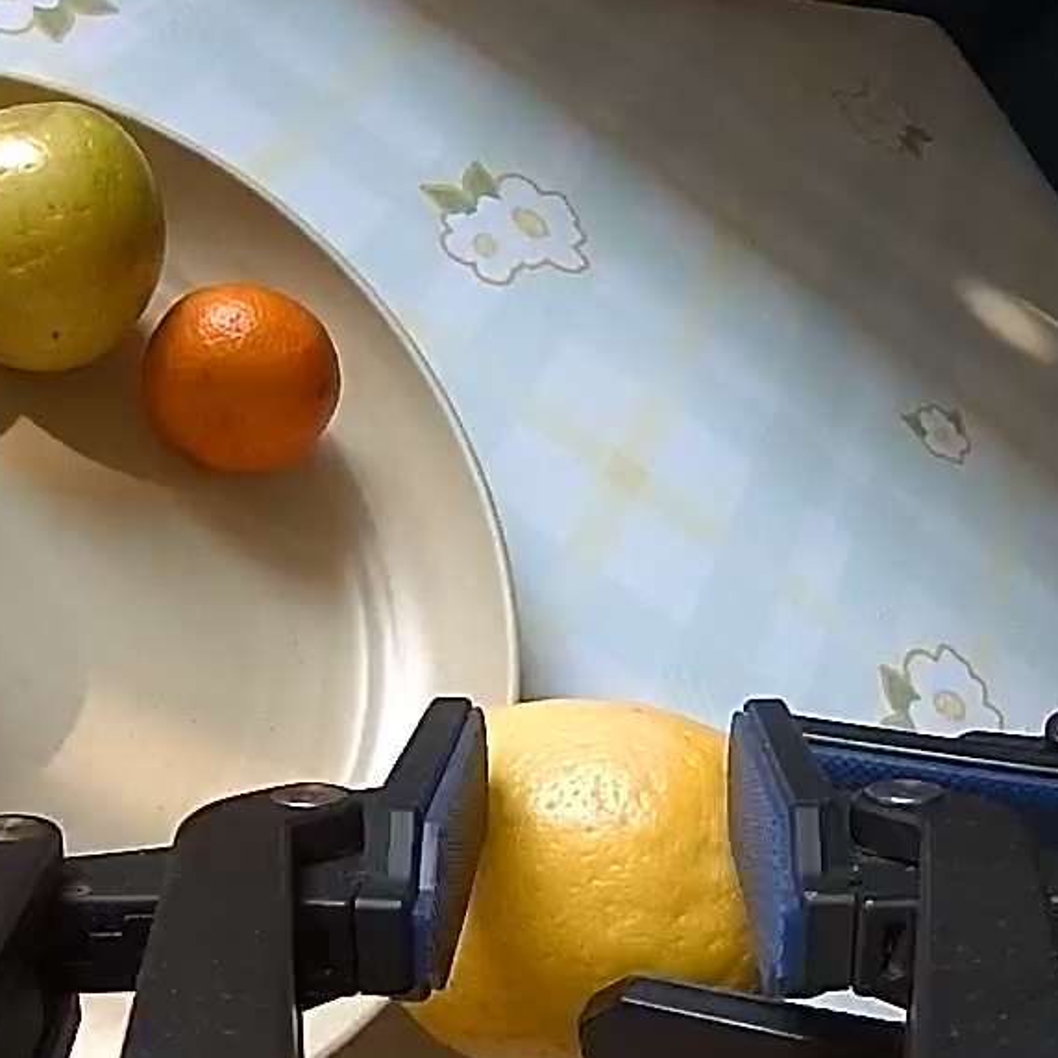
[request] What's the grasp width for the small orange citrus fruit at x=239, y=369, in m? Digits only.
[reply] 0.036
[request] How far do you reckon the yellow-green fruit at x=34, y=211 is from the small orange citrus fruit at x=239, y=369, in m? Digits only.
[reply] 0.046
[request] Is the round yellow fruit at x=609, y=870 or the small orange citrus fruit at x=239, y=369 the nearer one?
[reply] round yellow fruit
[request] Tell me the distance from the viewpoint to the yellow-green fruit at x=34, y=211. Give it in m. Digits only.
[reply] 0.216
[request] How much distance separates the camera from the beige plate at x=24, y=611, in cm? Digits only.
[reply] 21.9
